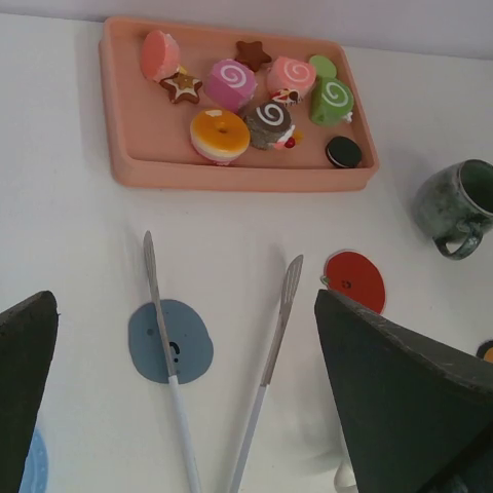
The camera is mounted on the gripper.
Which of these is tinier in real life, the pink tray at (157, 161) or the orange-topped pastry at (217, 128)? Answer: The orange-topped pastry
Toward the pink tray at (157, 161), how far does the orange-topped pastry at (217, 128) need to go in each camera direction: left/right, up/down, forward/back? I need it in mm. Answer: Left 66 mm; down 44 mm; back 31 mm
